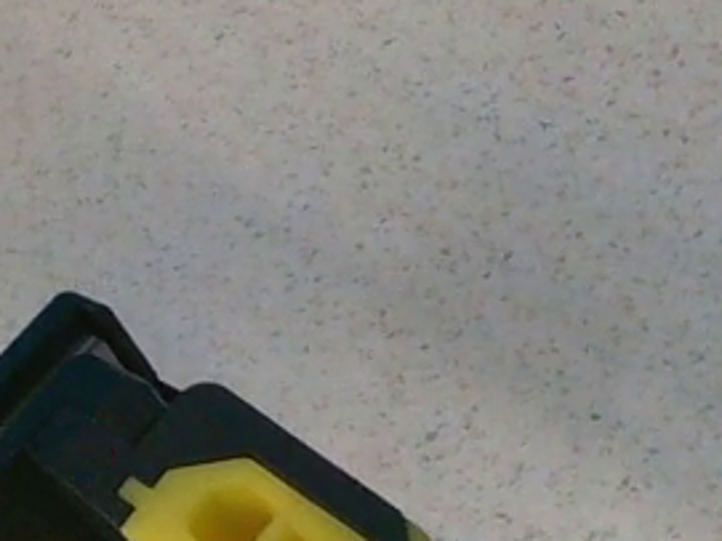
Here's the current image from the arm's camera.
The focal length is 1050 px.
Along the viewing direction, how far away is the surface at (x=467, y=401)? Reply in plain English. Roughly 42.3 cm.
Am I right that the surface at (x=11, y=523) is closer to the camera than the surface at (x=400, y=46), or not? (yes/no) Yes
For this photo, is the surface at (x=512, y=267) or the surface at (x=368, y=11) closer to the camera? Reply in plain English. The surface at (x=512, y=267) is closer.
